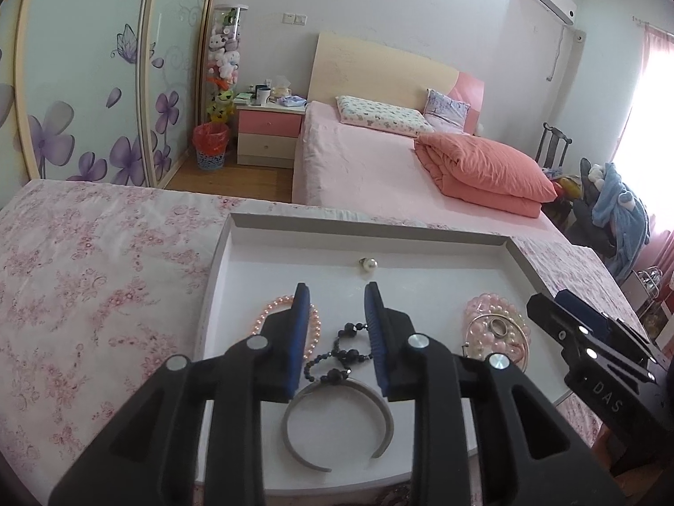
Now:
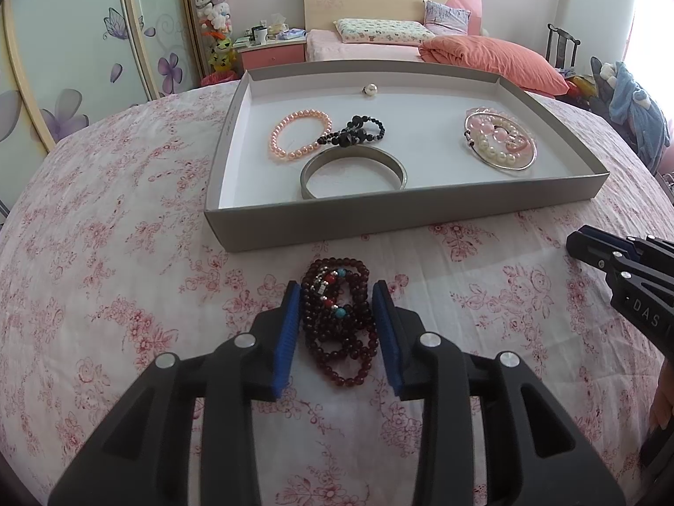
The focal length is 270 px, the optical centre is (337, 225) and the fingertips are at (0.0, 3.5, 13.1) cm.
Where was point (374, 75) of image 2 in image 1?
[374, 242]
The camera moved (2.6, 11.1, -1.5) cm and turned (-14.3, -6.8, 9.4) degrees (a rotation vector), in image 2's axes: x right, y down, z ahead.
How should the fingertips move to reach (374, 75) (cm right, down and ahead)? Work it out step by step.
Same point in image 1: (374, 242)
Lens distortion: too large to triangulate
Estimated depth ≈ 26.8 cm
Right of the camera ≈ 4.1 cm
Down from the camera ≈ -16.9 cm
Offset = (right, down, depth) - fingertips = (4.1, -16.9, 26.8) - (0.0, 3.5, 13.1) = (4.1, -20.4, 13.7) cm
Would the fingertips close on that exact spot? no
